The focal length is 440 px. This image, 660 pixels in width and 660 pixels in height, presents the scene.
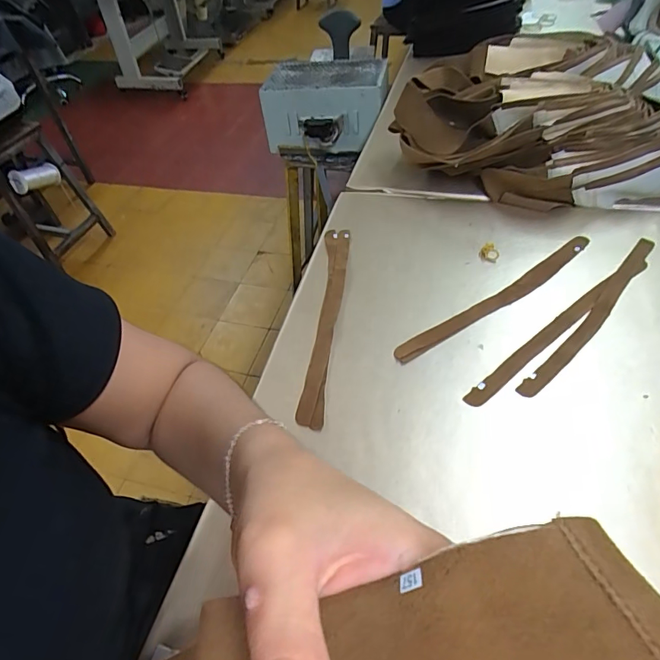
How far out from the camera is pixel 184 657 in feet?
0.96

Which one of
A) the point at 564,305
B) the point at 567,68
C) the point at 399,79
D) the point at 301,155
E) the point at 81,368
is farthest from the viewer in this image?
the point at 301,155

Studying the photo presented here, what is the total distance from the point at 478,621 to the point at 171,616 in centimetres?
32.0

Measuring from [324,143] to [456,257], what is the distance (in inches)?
26.04

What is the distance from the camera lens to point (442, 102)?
2.419 ft

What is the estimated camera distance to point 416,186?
2.360ft

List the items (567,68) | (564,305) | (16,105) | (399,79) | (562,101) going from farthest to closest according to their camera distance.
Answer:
(16,105) → (399,79) → (567,68) → (562,101) → (564,305)

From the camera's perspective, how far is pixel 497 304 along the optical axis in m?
0.53

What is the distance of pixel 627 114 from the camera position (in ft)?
2.00

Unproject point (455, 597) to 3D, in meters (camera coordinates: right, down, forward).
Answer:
(0.032, 0.068, 0.114)

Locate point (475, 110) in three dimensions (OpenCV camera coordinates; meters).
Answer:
(0.229, -0.347, 0.698)

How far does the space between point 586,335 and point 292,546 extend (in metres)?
0.47

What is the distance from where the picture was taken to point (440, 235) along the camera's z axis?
640mm

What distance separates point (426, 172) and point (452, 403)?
424 millimetres

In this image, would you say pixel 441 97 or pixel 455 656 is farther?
pixel 441 97

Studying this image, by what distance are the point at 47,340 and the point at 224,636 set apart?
16.6 centimetres

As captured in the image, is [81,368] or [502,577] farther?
[81,368]

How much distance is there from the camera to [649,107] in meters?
0.64

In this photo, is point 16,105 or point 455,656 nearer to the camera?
point 455,656

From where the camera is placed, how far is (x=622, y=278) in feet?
1.78

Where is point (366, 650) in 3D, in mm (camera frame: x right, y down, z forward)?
(10, 86, 120)

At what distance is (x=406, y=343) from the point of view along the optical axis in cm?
50.1
